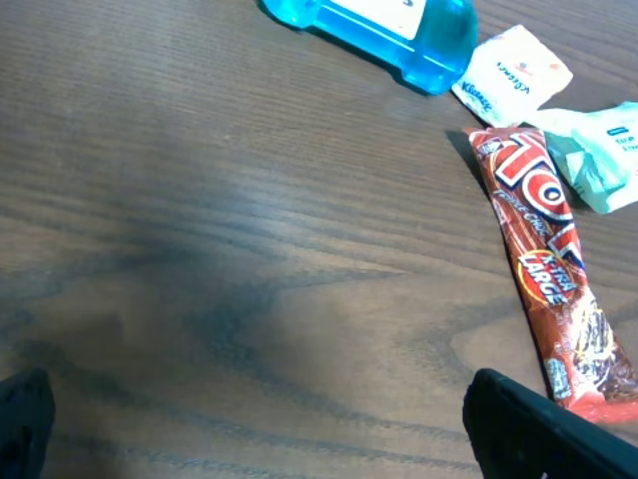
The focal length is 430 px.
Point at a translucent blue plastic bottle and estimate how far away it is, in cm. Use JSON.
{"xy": [416, 33], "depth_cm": 25.5}
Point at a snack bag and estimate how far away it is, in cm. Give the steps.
Position in the image: (596, 387)
Edge pixels: (492, 129), (611, 421)
Span in pixels = √((611 - 492)² + (421 - 129)²) = 315 px
Physical span ≈ 16.6 cm
Distance from the camera = focal length · physical span / span in pixels = 430 · 16.6 / 315 = 22.7 cm
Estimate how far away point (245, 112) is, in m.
0.236
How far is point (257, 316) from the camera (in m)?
0.195
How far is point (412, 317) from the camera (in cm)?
21.6
